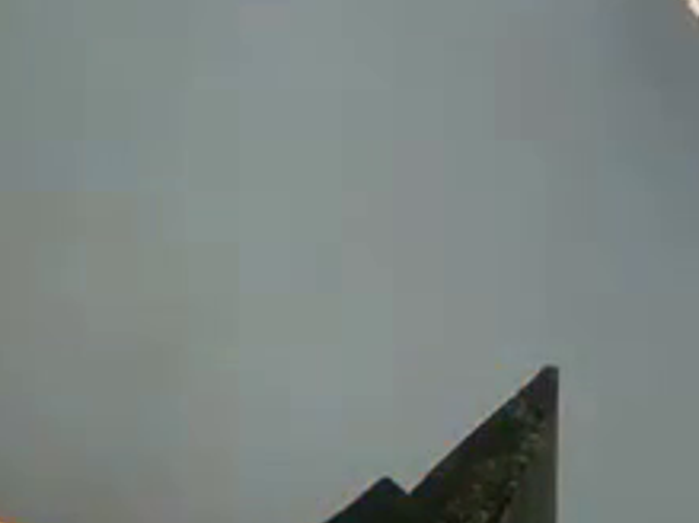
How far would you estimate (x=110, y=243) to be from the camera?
300 mm

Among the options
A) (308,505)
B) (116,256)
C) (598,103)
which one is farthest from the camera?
(598,103)

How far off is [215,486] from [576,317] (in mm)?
109

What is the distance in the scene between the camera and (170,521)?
0.270m

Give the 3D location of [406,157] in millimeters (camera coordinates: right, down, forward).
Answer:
(18, -32, 316)

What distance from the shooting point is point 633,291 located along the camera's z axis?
0.990 feet

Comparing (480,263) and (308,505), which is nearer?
(308,505)

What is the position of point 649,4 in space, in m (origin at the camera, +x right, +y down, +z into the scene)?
(0.105, -0.090, 0.346)

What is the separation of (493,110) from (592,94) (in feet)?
0.113

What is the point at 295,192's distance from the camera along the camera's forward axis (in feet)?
1.014

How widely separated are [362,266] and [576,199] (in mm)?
70

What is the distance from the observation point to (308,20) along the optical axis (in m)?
0.334

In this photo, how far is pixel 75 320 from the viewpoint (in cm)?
29.0

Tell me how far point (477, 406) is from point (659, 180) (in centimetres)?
9.6

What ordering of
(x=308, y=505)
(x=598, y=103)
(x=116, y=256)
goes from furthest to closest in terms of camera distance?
(x=598, y=103) → (x=116, y=256) → (x=308, y=505)

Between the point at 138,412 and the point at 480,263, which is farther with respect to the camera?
the point at 480,263

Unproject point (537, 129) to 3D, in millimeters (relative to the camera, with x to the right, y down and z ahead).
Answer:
(60, -42, 323)

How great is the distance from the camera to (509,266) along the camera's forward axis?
30.3 centimetres

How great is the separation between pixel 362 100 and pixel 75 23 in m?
0.088

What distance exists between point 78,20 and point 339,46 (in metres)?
0.077

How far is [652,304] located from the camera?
0.300m

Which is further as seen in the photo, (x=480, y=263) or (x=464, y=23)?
(x=464, y=23)

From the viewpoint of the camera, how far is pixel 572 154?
1.049 ft
